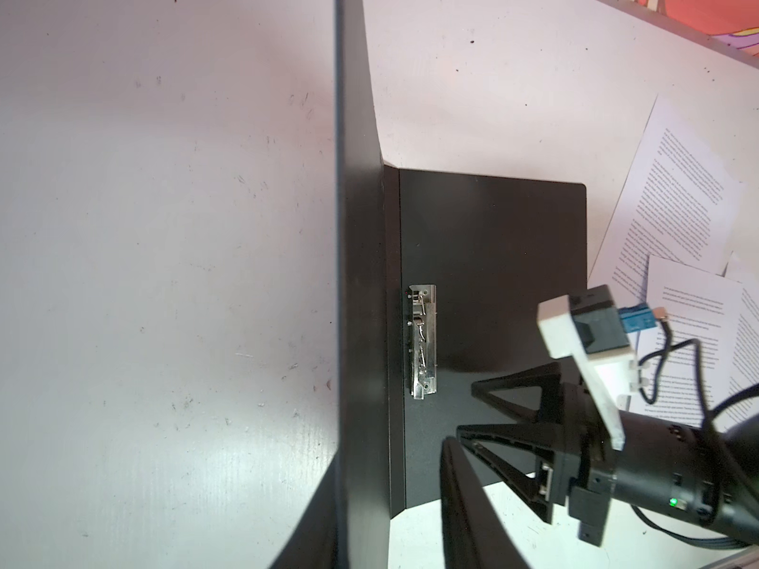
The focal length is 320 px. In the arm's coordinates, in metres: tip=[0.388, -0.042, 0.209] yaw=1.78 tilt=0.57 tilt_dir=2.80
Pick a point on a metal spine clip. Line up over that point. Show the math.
Metal spine clip: at (421, 293)
Where the gripper would land: (318, 345)
Offset right in the picture ≈ 0.096 m
Offset up in the picture ≈ 0.042 m
Picture right, in the arm's axes = (cos(yaw), sin(yaw)) = (cos(1.78), sin(1.78)) = (-0.208, 0.978)
Picture up, in the arm's axes = (-sin(yaw), cos(yaw)) = (-0.978, -0.208)
Move = offset right · picture right + offset up · picture up = 0.096 · (-0.208, 0.978) + 0.042 · (-0.978, -0.208) = (-0.061, 0.085) m
New position = tip + move = (0.388, -0.042) + (-0.061, 0.085) = (0.327, 0.043) m
Distance to move = √((-0.061)² + 0.085²) = 0.105 m
Lined up already (within 0.02 m)? 0.105 ≥ 0.02, so no
